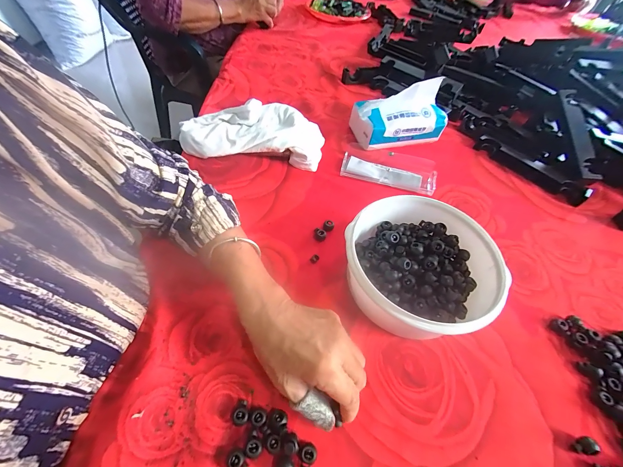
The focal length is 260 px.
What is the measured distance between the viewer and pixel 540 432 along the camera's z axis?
25.3 cm

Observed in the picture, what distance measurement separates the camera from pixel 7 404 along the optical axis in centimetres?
15.6

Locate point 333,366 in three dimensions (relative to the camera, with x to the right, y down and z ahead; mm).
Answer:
(17, 104, 206)

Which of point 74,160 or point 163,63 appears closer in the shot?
point 74,160

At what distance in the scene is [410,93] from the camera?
462 millimetres

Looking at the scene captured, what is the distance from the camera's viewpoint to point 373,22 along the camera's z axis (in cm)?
89.9

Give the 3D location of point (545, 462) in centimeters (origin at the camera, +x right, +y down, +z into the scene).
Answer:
(21.1, 20.7, 23.9)

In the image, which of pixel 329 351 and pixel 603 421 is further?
pixel 603 421

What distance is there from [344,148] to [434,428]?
416mm

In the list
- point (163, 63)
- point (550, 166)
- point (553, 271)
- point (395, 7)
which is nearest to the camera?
point (553, 271)

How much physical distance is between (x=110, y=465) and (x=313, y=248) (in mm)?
271

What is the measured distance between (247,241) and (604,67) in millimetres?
854

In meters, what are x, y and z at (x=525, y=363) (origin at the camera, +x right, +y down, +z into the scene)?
(0.233, 0.141, 0.288)

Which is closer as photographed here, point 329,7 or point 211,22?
point 211,22

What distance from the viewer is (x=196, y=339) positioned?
27.8 centimetres

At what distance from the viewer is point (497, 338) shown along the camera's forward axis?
0.979 ft

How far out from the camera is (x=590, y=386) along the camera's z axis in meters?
0.275

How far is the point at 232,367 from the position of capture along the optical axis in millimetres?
270

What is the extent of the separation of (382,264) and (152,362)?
259mm

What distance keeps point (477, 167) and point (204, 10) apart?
2.490 ft

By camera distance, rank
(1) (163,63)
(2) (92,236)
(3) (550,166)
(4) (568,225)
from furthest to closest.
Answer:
1. (1) (163,63)
2. (3) (550,166)
3. (4) (568,225)
4. (2) (92,236)

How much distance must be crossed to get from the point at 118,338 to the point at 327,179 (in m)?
0.343

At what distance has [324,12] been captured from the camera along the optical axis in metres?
0.911
